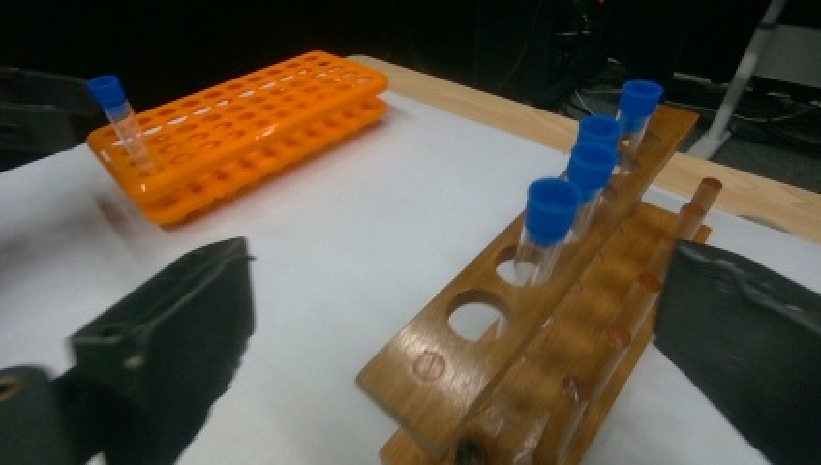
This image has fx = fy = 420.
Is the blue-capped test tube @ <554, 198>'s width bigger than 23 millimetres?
nope
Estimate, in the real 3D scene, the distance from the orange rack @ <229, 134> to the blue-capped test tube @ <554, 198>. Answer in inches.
Best guess: 11 inches.
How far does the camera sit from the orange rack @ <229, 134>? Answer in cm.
Somewhere near 34 centimetres.
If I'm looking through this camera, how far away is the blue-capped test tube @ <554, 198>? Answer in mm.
137 millimetres, roughly.
